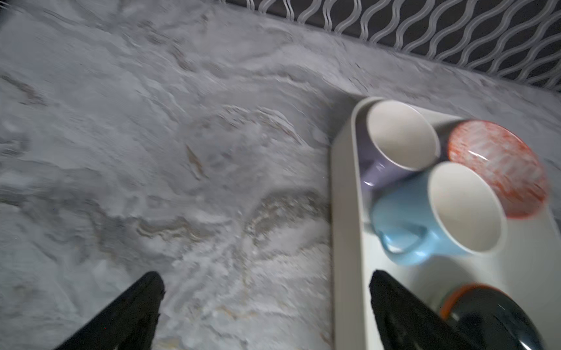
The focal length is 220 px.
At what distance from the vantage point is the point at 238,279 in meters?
0.24

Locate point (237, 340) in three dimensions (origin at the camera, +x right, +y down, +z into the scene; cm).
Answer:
(-4.4, 15.6, 22.8)

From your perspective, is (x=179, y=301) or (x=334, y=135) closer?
(x=179, y=301)

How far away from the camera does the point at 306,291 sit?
0.852ft

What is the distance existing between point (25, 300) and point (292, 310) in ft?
0.84

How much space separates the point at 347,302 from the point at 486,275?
0.757 feet

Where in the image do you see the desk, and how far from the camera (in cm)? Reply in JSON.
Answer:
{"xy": [129, 148], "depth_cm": 25.9}

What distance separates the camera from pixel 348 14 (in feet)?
1.42

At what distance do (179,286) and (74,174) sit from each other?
16.9cm

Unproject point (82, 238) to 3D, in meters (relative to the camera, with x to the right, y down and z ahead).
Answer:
(-0.207, 0.062, 0.219)

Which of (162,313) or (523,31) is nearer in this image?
(162,313)

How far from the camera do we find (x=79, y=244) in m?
0.22

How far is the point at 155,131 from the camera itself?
0.899ft

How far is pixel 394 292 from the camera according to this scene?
87 millimetres

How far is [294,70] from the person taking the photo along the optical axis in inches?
14.49

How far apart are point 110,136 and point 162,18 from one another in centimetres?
21.2

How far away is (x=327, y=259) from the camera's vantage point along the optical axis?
27.7cm

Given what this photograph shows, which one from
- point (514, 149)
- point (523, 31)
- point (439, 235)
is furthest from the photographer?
point (523, 31)
